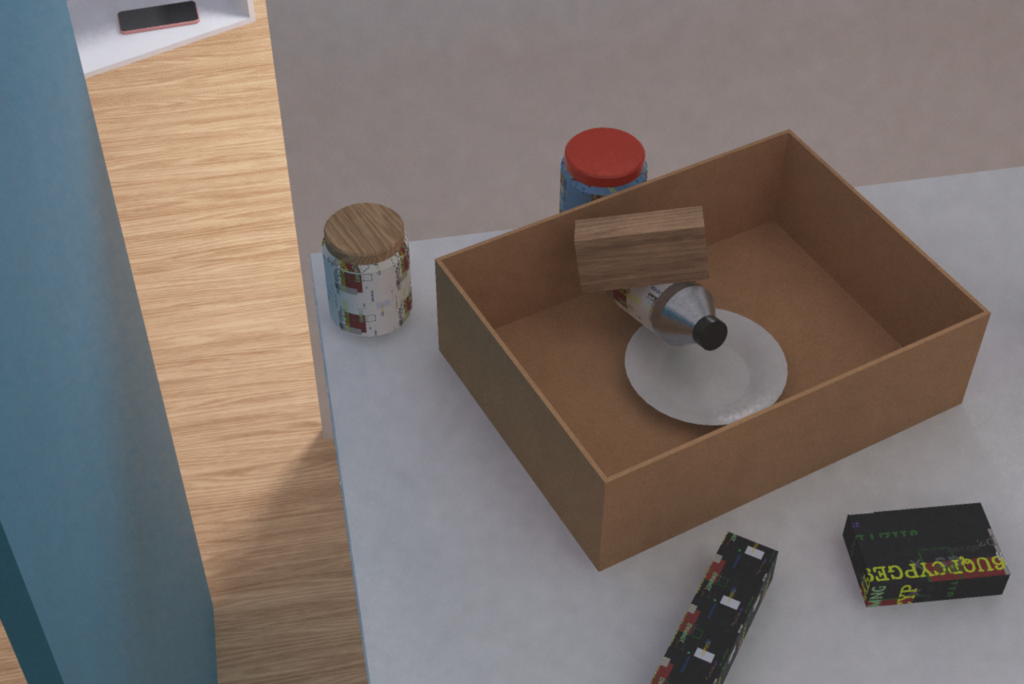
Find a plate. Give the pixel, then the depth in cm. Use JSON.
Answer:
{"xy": [709, 375], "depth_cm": 144.1}

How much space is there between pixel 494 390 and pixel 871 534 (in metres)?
0.353

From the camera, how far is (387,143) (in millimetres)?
1834

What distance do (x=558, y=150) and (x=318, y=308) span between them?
49.9cm

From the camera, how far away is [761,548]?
4.125ft

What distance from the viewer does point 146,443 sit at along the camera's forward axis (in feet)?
4.883

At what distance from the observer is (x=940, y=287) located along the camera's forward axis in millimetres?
1385

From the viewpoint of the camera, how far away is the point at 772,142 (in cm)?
151.7

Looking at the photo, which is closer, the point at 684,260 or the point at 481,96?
the point at 684,260

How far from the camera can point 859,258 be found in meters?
1.485

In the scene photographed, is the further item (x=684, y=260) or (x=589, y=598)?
(x=684, y=260)

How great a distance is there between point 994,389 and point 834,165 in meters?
0.625

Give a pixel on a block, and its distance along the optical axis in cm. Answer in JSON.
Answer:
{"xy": [642, 249], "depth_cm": 138.9}

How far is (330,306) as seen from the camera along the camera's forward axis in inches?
58.35

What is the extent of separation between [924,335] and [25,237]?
0.844 meters

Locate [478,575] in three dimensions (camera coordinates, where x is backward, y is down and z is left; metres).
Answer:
(-1.287, 0.198, 0.029)

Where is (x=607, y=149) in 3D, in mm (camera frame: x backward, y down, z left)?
(-1481, -188, -94)

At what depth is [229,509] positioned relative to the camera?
210.4cm

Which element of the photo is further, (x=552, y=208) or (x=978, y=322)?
(x=552, y=208)
